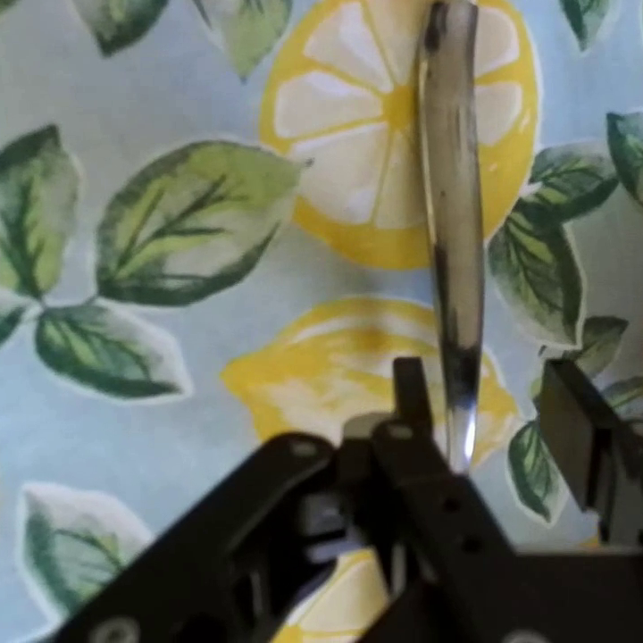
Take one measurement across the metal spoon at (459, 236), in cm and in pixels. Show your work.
Real size ≈ 1.4 cm
Endpoints: (429, 237), (482, 236)
Size in pixels = √((482 − 429)² + (237 − 236)²) = 53 px
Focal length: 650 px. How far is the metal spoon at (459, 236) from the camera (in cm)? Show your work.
Depth = focal length × real size / size in pixels = 650 × 1.4 / 53 = 17.2 cm
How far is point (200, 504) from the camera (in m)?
0.104
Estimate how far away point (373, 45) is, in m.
0.162
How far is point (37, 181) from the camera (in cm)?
14.3
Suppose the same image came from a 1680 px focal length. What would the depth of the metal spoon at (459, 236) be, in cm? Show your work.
Depth = focal length × real size / size in pixels = 1680 × 1.4 / 53 = 44.4 cm
